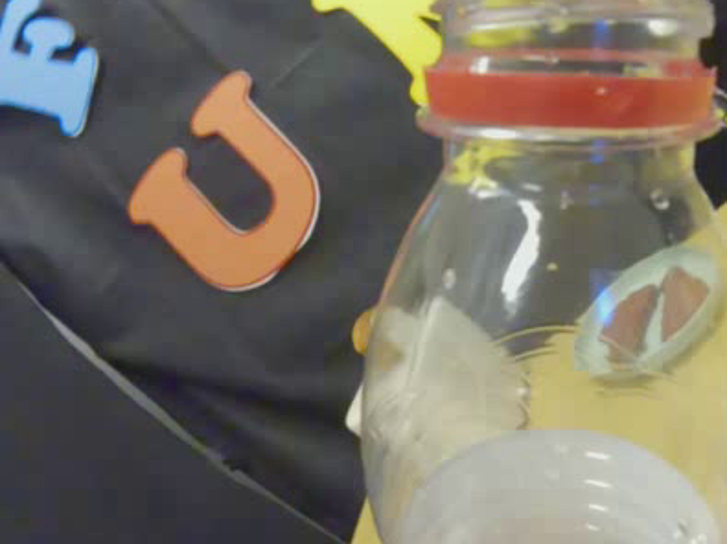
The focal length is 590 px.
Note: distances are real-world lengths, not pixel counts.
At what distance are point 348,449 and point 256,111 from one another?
2.023ft

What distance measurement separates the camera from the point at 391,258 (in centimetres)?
83.0

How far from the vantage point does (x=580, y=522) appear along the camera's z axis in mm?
69

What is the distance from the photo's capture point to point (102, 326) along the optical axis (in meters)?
0.972

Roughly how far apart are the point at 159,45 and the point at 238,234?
1.284 ft

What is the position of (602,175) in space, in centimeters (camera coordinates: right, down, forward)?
(2.7, -1.3, 6.4)

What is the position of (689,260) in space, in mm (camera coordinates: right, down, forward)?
(40, -2, 65)

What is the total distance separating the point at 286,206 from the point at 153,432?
50.1cm

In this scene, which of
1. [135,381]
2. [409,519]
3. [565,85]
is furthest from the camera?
[135,381]

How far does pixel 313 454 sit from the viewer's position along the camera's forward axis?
0.948 metres

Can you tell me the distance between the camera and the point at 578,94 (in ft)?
0.195

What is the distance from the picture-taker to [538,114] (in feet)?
0.204

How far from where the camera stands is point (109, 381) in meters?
0.975

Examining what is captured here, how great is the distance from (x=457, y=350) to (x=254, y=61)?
860 mm

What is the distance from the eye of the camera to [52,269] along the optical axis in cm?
97.1

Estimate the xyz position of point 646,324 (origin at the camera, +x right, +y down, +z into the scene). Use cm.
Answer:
(3.4, 0.7, 6.5)

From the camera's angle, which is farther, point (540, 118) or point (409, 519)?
point (409, 519)

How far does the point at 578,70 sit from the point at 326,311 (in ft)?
2.699

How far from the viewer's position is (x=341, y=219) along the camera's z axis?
0.838 metres

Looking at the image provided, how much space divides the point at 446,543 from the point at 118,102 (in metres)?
1.007

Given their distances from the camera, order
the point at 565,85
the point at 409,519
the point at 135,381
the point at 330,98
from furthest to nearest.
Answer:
the point at 135,381 → the point at 330,98 → the point at 409,519 → the point at 565,85

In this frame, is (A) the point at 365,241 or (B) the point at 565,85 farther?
(A) the point at 365,241
